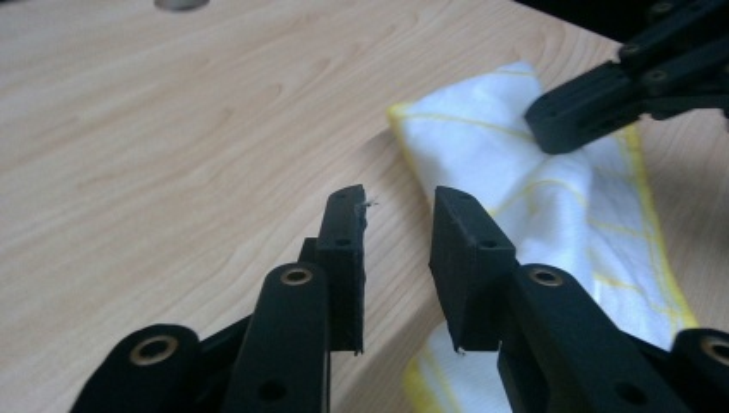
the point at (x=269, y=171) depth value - 21.9 cm
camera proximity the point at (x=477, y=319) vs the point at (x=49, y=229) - the point at (x=477, y=319)
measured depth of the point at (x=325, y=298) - 6.7 cm
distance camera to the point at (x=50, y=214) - 19.2 cm
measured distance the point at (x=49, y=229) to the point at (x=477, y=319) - 21.3 cm
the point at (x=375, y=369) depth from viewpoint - 15.4 cm
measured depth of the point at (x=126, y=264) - 17.7 cm
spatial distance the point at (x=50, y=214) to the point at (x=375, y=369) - 18.3 cm
